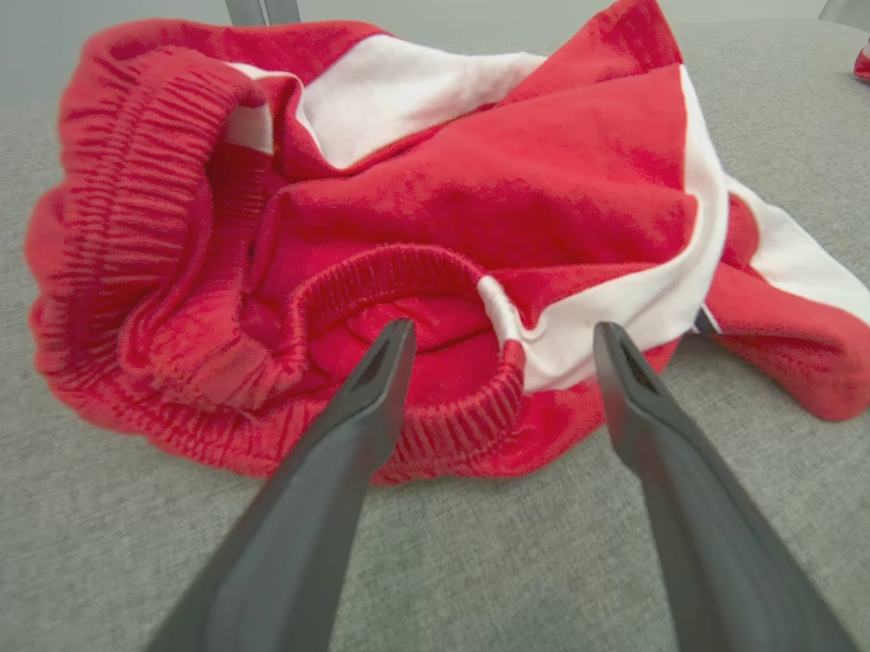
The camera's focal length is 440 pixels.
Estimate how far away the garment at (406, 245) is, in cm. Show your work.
Real span ≈ 20.9 cm
Endpoints: (29, 262), (799, 228)
Apparent span = sqrt((799 - 29)^2 + (262 - 228)^2) = 771 px
Distance = focal length * real span / apparent span = 440 * 20.9 / 771 = 11.9 cm
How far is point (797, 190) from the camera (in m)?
0.208
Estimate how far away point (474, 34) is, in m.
0.593
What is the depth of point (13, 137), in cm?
19.7
